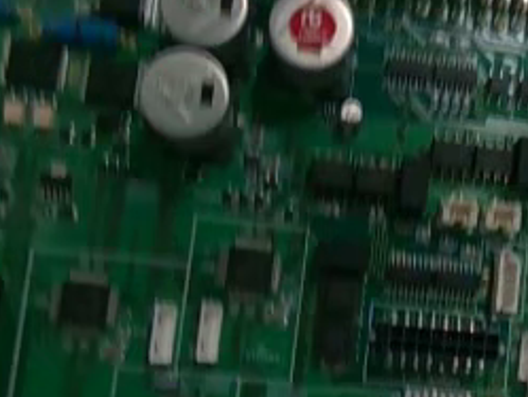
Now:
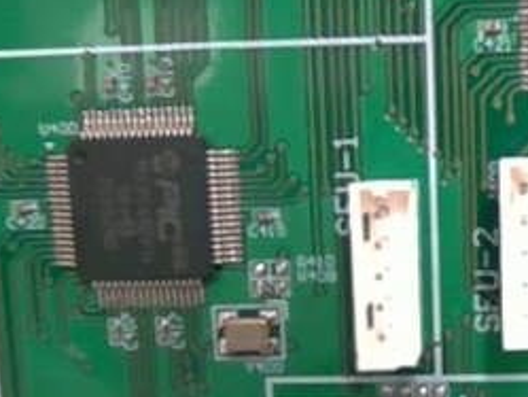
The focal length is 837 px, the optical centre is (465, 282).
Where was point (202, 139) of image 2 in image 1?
[109, 286]
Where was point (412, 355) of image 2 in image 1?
[167, 359]
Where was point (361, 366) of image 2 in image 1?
[150, 360]
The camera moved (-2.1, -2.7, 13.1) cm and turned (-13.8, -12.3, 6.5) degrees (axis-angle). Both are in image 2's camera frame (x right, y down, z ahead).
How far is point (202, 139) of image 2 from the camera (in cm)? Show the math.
Same point in image 1: (109, 286)
Lens distortion: small
Corrected for the turn = (109, 286) rotated by (13.8, 12.3, -6.5) degrees = (293, 116)
Shift in x = 293 − 202 = 91 px
Pixels from centre = 293 − 465 = -172 px
Depth = (focal length × move right − pixels from centre × move ahead) / shift = (837 × (-2.1) − (-172) × 13.1) / 91 = (-1757.7 − (-2253.2)) / 91 = 495.5 / 91 = 5.4 cm
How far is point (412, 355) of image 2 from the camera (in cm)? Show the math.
Same point in image 1: (167, 359)
Lens distortion: small
Corrected for the turn = (167, 359) rotated by (13.8, 12.3, -6.5) degrees = (356, 179)
Shift in y = 179 − 355 = -176 px
Pixels from centre = 179 − 282 = -103 px
Depth = (focal length × move down − pixels from centre × move ahead) / shift = (837 × (-2.7) − (-103) × 13.1) / (-176) = (-2259.9 − (-1349.3)) / (-176) = -910.6 / (-176) = 5.2 cm
